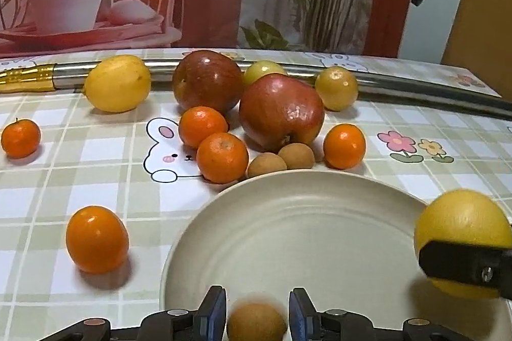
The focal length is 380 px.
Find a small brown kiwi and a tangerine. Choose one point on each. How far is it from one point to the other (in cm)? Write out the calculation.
Small brown kiwi: pixel (297, 154), depth ≈ 28.2 cm
Tangerine: pixel (221, 157), depth ≈ 25.9 cm
Gap in the image plane ≈ 5.5 cm
Depth gap = 28.2 - 25.9 = 2.3 cm
Straight-line distance = sqrt(gap in the image plane^2 + depth gap^2) = sqrt(5.5^2 + 2.3^2) = 6.0 cm
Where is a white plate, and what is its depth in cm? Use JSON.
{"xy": [334, 234], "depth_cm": 24.0}
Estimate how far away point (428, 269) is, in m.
0.167
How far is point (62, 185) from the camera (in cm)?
25.3
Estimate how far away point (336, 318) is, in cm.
10.9
